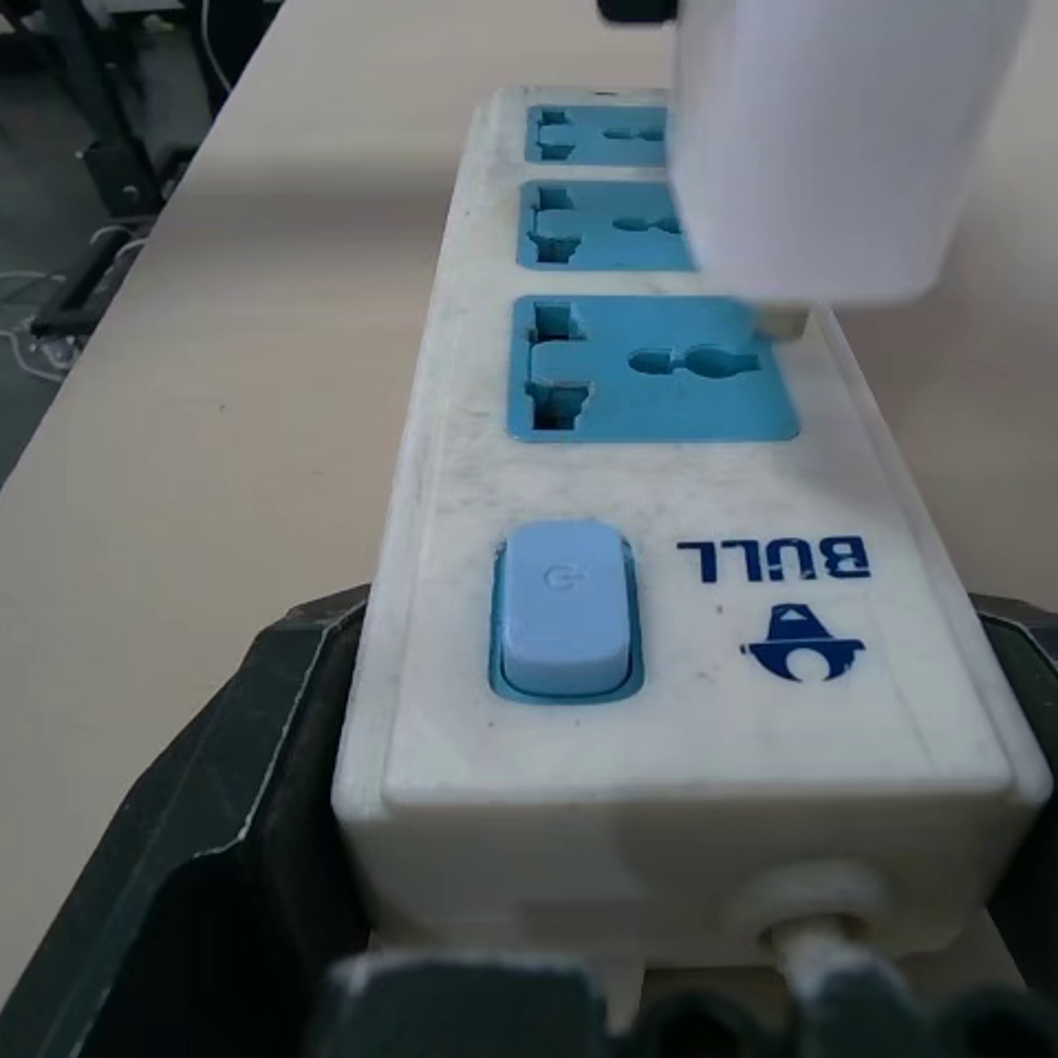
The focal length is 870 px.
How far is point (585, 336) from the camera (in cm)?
10.6
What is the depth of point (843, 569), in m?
0.076
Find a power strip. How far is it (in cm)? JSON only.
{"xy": [679, 699], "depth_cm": 6.7}
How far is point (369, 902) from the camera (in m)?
0.069
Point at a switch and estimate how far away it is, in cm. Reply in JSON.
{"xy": [563, 600], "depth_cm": 7.0}
